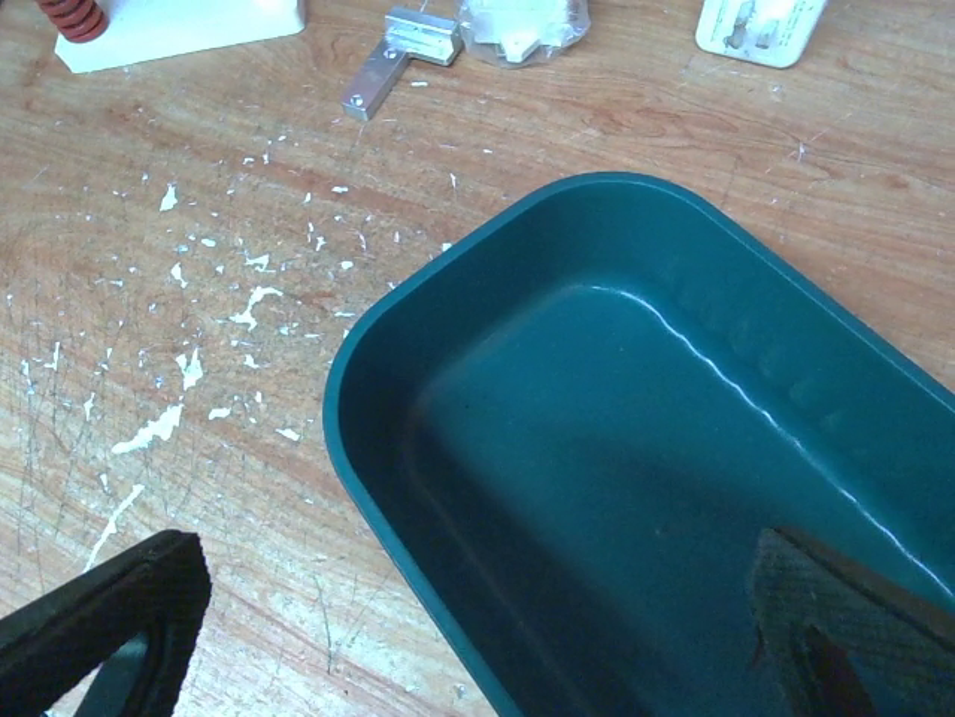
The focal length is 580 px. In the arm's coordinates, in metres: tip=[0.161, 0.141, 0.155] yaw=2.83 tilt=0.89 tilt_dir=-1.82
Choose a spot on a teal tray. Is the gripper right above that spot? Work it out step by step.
Teal tray: pixel (575, 417)
Spot straight below the gripper: (509, 588)
Gap right in the image ≈ 0.029 m
Gap up in the image ≈ 0.069 m
Image right, in the arm's axes = (cos(yaw), sin(yaw)) = (cos(2.83), sin(2.83)) = (-0.952, 0.307)
Image up, in the arm's axes = (-sin(yaw), cos(yaw)) = (-0.307, -0.952)
Move = gap right × image right + gap up × image up = 0.029 × (-0.952, 0.307) + 0.069 × (-0.307, -0.952) = (-0.049, -0.057) m
Goal = tip + move = (0.161, 0.141) + (-0.049, -0.057) = (0.112, 0.084) m
Distance to move = √((-0.049)² + (-0.057)²) = 0.075 m
Lined up (within 0.02 m)? 0.075 ≥ 0.02, so no
